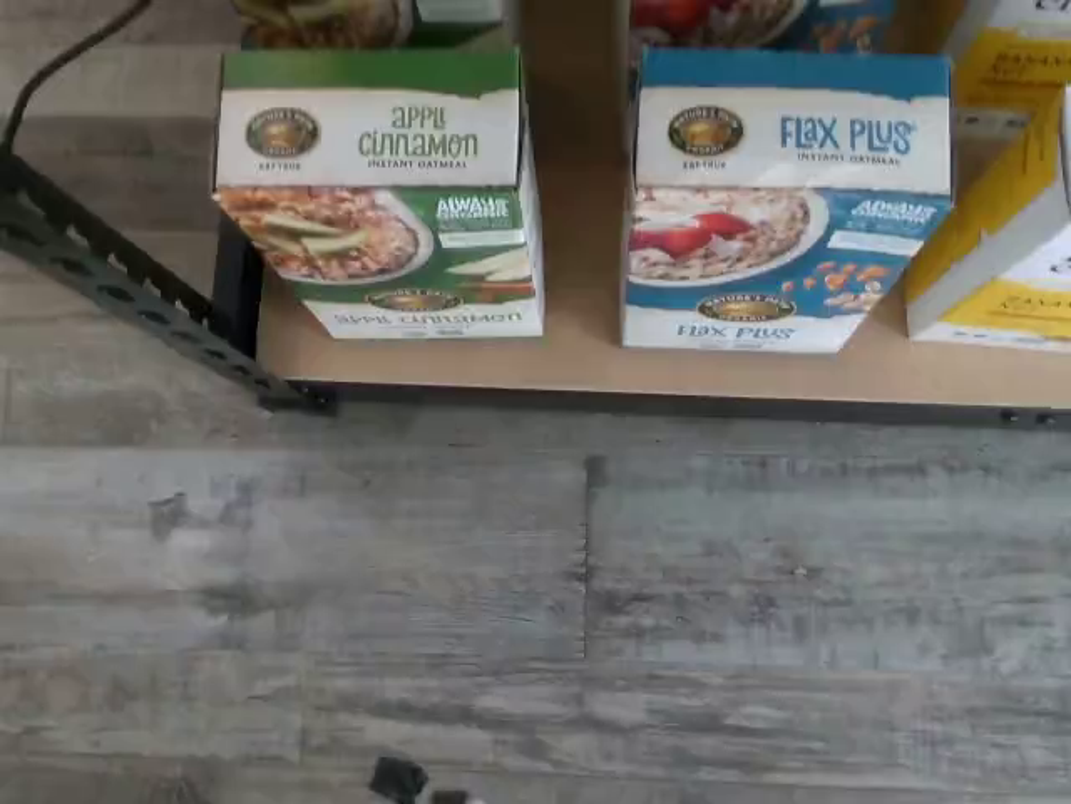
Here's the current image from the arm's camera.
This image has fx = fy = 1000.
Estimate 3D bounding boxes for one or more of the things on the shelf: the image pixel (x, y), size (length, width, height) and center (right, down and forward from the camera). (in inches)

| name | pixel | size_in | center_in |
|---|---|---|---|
| blue oatmeal box | [778, 198] | [4.8, 3.2, 8.2] | [4.2, -3.2, 19.7] |
| green oatmeal box | [394, 193] | [5.0, 3.1, 8.0] | [-2.4, -3.4, 20.1] |

